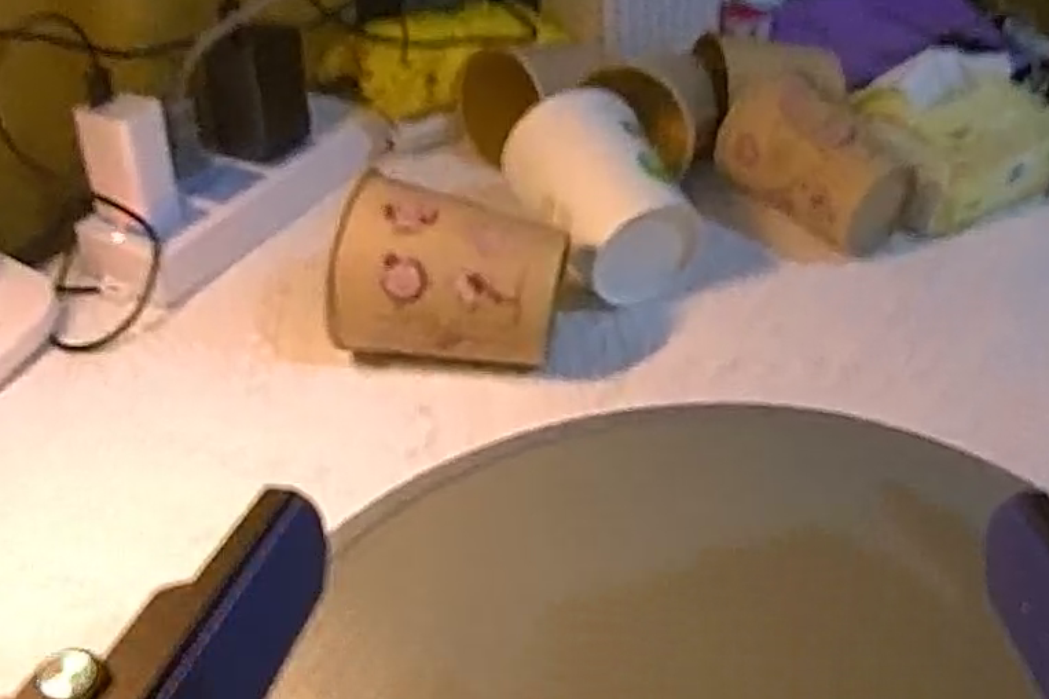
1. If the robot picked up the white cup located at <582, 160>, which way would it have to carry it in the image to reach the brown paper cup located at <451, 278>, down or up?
down
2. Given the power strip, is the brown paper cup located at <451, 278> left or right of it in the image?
right
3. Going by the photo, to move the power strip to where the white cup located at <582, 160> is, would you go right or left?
right
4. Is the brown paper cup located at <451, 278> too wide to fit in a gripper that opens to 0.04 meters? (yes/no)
Yes
